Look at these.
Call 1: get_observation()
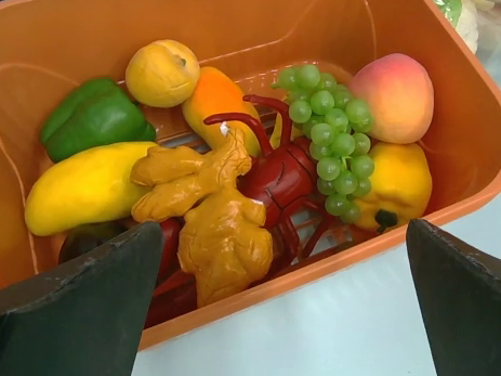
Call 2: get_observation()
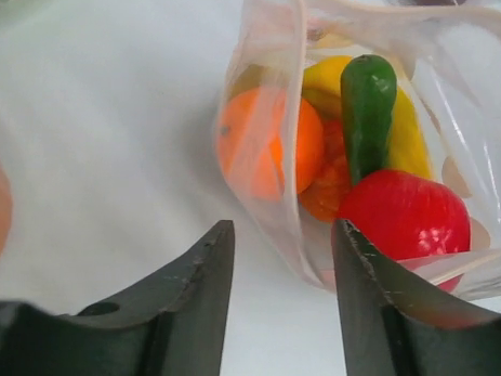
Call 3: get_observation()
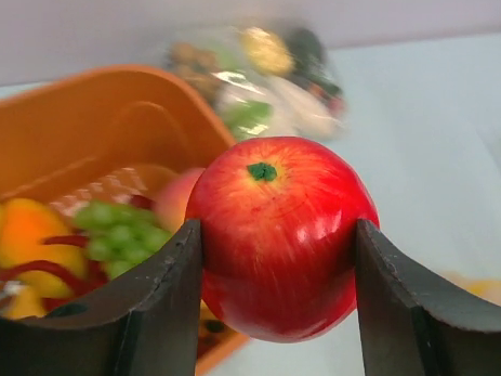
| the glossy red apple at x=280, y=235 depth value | 133 millimetres |
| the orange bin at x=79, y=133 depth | 433 millimetres |
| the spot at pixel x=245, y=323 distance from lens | 146 millimetres |
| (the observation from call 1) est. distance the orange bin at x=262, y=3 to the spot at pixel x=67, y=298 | 370 millimetres |
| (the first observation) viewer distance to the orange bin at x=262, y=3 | 400 millimetres |
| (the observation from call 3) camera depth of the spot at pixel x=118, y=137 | 461 millimetres |
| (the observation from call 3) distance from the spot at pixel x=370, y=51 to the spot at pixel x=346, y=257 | 634 millimetres |
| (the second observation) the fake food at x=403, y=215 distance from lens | 220 millimetres |
